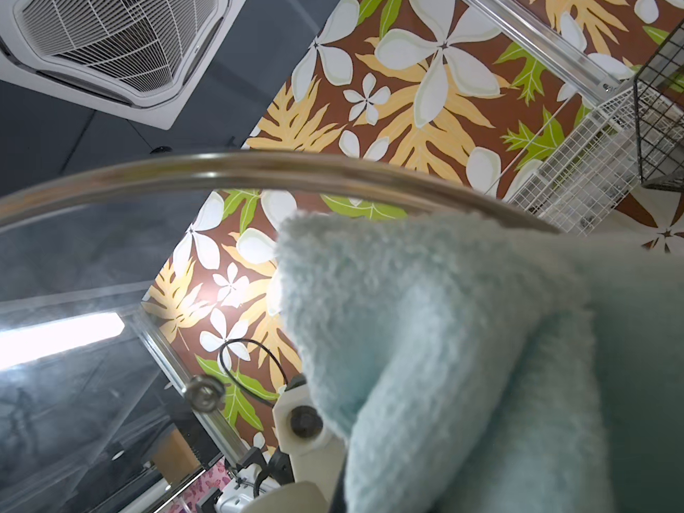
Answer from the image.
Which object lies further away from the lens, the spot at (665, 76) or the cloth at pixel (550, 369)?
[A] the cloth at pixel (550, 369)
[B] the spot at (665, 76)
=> [B]
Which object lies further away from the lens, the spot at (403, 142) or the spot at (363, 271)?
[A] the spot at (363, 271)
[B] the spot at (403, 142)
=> [B]
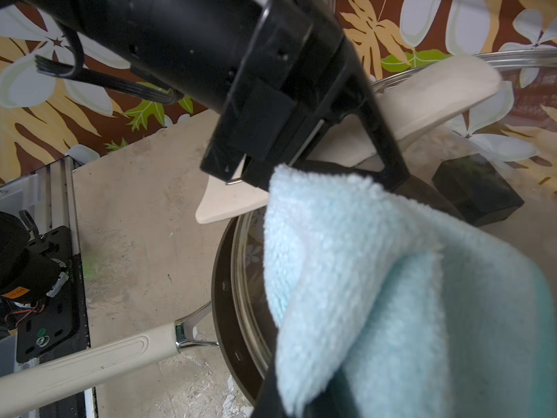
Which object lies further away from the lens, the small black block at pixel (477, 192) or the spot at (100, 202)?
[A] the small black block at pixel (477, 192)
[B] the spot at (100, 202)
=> [B]
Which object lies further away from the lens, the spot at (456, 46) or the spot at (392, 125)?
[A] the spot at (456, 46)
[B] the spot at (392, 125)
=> [A]
